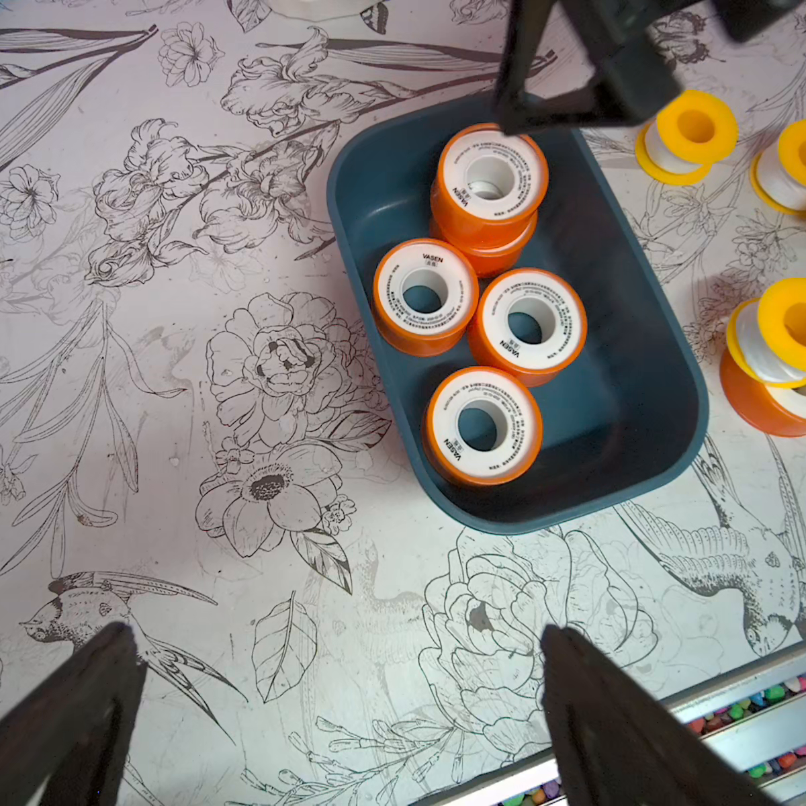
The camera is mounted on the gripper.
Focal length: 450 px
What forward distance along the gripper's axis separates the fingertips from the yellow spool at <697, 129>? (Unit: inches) 12.7
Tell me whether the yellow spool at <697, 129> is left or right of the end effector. right
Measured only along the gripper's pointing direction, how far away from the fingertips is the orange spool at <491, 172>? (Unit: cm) 27.2
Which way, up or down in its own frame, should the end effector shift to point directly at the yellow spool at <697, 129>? up
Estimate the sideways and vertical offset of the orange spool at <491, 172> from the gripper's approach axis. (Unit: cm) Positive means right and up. 10.0, 7.6
